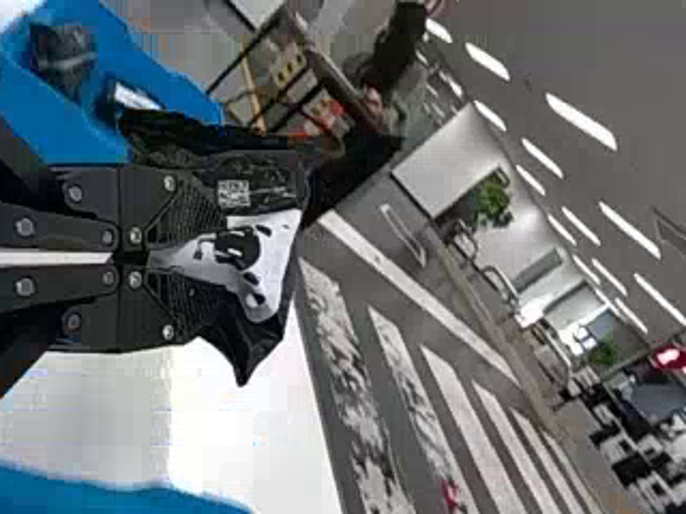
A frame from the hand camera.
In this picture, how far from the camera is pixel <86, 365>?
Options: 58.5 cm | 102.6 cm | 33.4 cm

33.4 cm

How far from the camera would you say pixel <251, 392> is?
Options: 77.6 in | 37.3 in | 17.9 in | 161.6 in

17.9 in

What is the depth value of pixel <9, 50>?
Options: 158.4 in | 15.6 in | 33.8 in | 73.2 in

15.6 in

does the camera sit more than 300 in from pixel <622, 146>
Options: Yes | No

No

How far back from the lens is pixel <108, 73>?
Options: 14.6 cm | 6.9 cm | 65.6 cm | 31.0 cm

65.6 cm

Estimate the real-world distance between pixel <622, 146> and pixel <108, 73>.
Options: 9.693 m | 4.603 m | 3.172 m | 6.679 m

4.603 m

